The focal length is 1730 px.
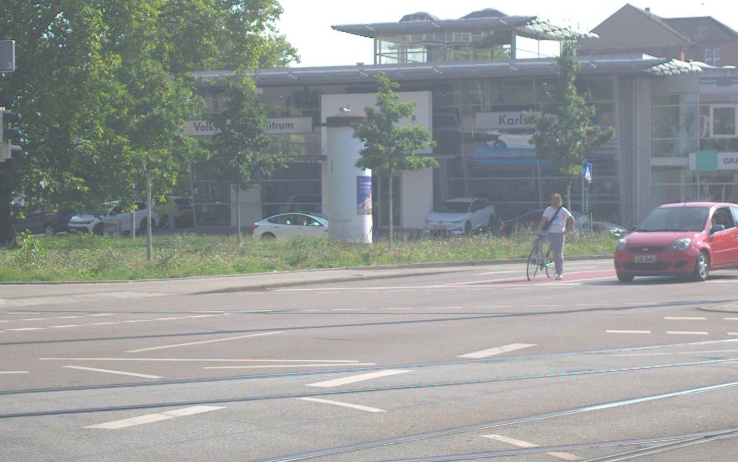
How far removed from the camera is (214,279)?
109 feet

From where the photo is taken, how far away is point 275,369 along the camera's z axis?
49.6 ft

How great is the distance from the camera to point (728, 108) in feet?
248

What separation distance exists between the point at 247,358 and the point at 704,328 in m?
6.03

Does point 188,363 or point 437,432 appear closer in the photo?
point 437,432

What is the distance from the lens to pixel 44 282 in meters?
31.2

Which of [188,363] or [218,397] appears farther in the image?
[188,363]

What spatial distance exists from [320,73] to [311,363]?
63090 mm

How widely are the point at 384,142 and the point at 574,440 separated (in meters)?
35.6

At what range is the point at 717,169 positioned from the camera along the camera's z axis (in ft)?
252

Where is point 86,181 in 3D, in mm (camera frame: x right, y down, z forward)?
(-8995, -1569, 54829)

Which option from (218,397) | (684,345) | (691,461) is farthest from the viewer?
(684,345)

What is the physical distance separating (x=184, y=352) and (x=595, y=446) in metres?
6.77

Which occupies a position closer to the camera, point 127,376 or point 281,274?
point 127,376

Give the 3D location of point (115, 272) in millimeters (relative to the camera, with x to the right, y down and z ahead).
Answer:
(-4943, 799, 33624)

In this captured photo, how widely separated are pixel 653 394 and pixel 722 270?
747 inches

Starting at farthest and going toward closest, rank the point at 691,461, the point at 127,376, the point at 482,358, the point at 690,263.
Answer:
the point at 690,263, the point at 482,358, the point at 127,376, the point at 691,461

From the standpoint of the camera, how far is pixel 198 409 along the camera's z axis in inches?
483

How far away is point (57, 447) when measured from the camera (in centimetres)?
1026

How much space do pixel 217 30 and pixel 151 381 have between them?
131ft

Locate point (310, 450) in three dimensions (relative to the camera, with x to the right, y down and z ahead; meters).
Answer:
(-0.35, 1.31, 10.41)

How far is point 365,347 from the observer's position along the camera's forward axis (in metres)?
17.2

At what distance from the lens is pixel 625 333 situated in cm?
1899
